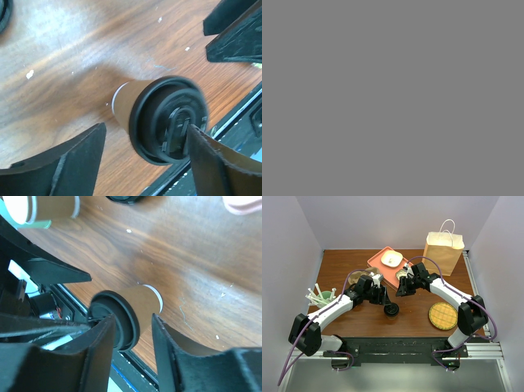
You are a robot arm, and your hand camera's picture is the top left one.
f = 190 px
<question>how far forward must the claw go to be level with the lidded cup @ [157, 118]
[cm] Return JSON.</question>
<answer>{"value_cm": 0.9}</answer>
